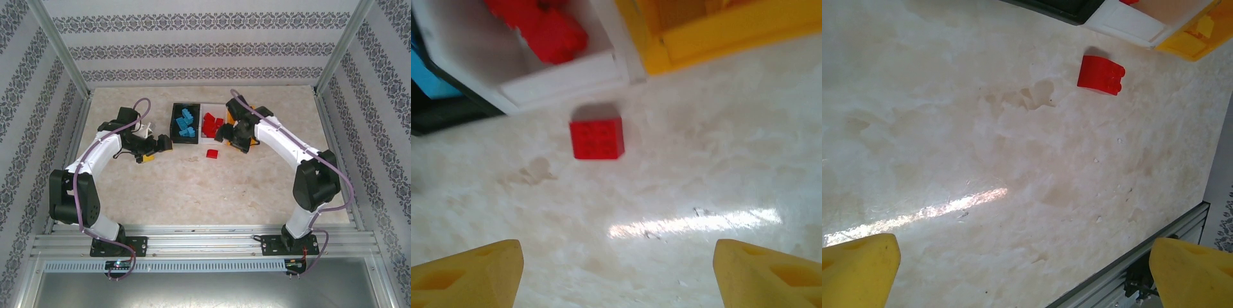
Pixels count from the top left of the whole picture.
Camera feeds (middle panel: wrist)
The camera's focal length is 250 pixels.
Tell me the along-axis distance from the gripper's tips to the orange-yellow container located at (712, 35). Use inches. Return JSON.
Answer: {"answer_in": 3.2}
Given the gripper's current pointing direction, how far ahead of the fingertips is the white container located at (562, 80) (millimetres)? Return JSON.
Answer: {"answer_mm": 109}
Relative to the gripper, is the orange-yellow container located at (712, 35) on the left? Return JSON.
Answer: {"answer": false}
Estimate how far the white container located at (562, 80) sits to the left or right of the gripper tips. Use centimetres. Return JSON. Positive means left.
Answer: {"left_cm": 3.7}
